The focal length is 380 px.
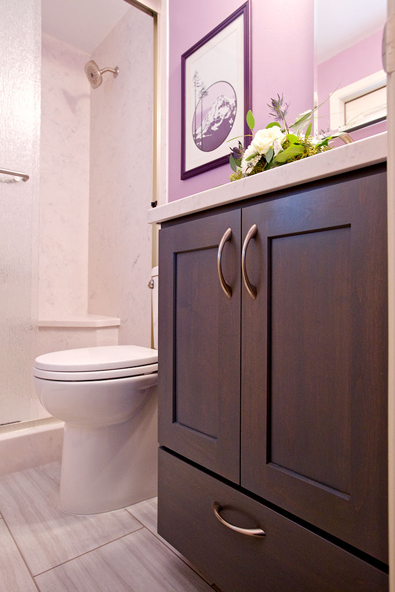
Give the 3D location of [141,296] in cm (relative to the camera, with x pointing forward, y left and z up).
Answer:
(204, 30, 0)

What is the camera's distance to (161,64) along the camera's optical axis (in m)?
1.88

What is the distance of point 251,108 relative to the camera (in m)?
1.39

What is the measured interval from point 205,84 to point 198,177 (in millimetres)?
385

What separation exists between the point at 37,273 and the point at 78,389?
0.76m

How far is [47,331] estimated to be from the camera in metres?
2.03

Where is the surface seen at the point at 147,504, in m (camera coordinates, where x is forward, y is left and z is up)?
(1.33, 0.17, -0.73)

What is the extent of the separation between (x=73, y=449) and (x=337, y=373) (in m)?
1.02

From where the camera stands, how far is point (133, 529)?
117 centimetres

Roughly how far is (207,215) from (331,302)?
36cm

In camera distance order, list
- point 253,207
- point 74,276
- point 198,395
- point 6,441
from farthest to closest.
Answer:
point 74,276 > point 6,441 > point 198,395 > point 253,207

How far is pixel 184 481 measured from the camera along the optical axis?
2.88ft

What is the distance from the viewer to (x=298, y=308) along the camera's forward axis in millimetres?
637

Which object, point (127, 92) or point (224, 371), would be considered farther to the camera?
point (127, 92)

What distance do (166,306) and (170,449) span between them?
0.35m

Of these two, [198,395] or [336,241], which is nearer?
[336,241]

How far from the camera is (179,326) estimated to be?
90 cm

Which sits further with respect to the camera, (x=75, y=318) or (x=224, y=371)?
(x=75, y=318)

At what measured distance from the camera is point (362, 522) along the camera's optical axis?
0.54 m

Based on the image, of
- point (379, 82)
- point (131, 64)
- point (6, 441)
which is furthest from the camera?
point (131, 64)

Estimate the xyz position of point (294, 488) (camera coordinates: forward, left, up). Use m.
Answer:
(0.63, -0.16, -0.32)

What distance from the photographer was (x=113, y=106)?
7.72 ft

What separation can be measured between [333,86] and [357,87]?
86mm
